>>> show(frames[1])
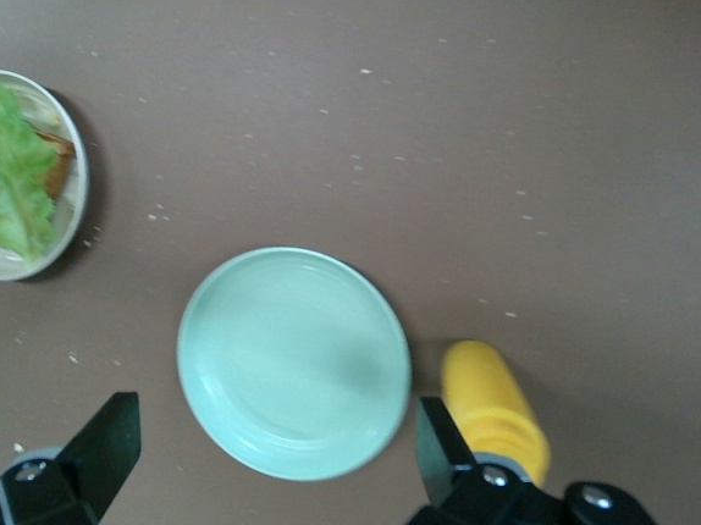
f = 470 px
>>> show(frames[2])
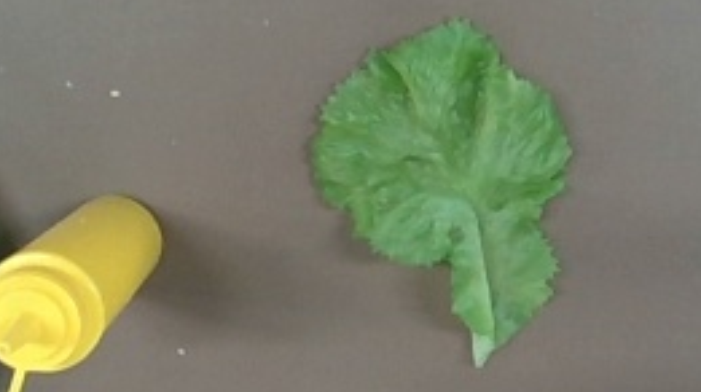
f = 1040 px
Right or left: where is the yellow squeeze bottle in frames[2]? left
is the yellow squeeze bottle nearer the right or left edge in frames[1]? right
